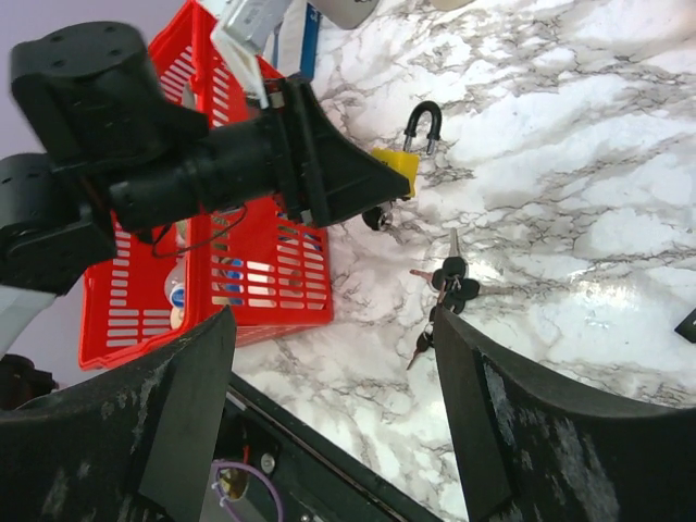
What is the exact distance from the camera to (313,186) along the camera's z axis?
11.54 inches

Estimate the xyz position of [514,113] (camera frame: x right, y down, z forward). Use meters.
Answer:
(0.186, -0.169, 0.480)

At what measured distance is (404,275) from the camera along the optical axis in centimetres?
54.6

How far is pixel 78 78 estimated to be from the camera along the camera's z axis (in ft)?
0.680

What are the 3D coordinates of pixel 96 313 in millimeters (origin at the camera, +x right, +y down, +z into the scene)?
(-376, 74, 625)

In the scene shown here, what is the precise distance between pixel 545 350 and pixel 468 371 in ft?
1.165

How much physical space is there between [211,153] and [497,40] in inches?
15.98

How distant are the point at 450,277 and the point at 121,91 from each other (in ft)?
1.221

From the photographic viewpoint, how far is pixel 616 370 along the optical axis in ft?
1.225

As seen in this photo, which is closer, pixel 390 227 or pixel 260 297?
pixel 260 297

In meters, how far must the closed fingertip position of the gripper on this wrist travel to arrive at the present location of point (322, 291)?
0.454

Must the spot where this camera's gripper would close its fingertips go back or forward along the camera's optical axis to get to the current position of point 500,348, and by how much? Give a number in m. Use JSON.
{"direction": "back", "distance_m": 0.044}

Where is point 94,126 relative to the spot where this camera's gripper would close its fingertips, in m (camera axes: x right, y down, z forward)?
(-0.134, -0.094, 0.081)

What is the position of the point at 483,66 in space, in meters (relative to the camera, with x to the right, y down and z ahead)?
(0.162, -0.241, 0.519)

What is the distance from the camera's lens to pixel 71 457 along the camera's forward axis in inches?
2.44

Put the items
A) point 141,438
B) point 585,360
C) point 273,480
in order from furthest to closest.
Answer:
1. point 273,480
2. point 585,360
3. point 141,438

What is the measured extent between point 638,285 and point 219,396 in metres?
0.383

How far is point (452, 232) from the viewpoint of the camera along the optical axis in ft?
1.663

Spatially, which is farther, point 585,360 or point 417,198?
point 417,198

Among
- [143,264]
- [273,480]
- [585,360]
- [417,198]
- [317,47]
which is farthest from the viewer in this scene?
[317,47]

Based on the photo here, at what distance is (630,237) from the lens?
15.11 inches

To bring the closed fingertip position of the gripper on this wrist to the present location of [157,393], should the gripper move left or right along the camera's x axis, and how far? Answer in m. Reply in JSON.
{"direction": "left", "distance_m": 0.035}

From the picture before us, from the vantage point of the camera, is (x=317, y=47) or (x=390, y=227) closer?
(x=390, y=227)

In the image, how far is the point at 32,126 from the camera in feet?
0.722

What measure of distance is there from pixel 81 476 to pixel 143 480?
0.021 m

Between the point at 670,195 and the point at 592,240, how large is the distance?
0.072 meters

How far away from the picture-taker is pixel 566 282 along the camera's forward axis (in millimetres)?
414
